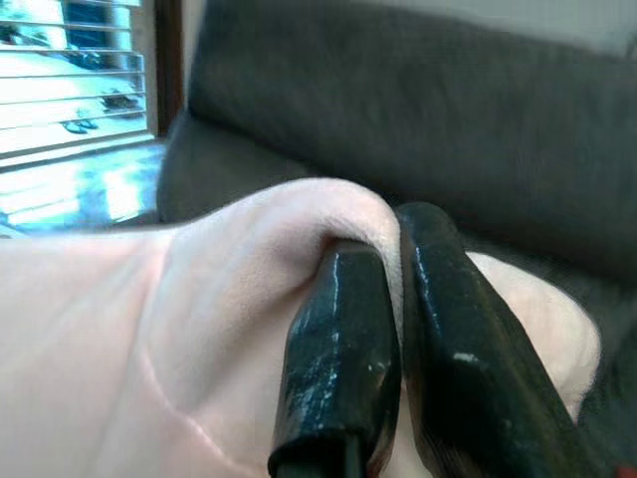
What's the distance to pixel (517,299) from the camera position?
around 3.0 in
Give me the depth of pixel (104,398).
around 4.1 in
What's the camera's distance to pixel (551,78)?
around 14.5 in
